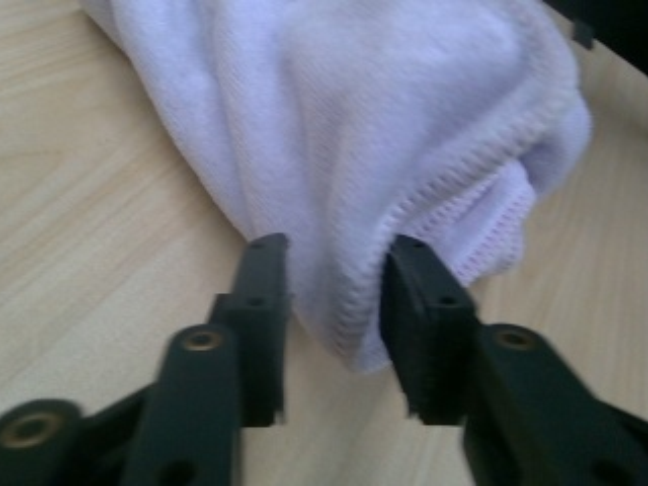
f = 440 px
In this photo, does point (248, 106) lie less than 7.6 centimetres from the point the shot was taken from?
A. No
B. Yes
A
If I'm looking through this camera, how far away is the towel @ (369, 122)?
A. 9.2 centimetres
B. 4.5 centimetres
A
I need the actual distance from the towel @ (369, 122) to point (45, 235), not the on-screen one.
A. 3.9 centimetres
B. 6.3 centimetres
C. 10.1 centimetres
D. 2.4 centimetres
C
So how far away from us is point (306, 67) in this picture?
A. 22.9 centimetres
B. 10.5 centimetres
B
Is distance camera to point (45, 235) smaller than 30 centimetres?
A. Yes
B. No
A
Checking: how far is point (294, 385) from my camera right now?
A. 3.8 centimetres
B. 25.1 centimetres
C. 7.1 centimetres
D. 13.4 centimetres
D
